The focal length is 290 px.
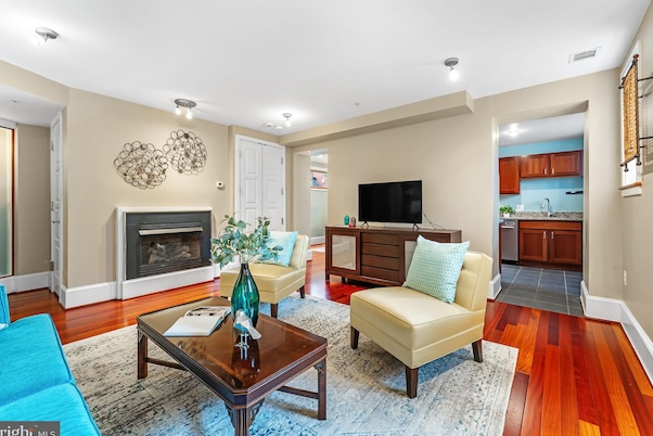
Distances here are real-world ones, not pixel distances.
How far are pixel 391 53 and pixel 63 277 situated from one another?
4.20 m

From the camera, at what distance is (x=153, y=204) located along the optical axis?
12.8 feet

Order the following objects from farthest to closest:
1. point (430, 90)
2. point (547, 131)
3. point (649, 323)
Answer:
point (547, 131) → point (430, 90) → point (649, 323)

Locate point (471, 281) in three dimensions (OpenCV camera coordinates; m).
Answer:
(0.99, 0.43, 2.00)

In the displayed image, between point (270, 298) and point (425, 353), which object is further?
point (270, 298)

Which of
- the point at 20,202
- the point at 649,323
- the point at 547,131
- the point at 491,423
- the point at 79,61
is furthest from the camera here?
the point at 547,131

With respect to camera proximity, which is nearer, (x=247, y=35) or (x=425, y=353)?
(x=425, y=353)

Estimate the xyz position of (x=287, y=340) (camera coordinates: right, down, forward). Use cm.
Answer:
(-20, 64, 157)

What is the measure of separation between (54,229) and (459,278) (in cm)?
470

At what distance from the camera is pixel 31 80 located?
2.89 m

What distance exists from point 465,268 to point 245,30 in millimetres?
2372

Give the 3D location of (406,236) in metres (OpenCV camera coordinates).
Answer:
(0.97, 0.23, 3.55)

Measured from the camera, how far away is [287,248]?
332 centimetres

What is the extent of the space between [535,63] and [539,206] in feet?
12.6

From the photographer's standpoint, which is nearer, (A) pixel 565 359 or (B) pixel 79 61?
(A) pixel 565 359

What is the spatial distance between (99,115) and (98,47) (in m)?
1.32

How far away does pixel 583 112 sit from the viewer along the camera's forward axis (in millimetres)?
3092

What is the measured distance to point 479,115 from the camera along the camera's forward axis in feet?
11.4

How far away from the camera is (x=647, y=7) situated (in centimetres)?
188

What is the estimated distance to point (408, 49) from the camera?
2408 mm

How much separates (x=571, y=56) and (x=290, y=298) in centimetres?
363

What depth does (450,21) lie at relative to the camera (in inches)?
80.1

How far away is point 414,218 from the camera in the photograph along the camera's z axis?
3781 mm
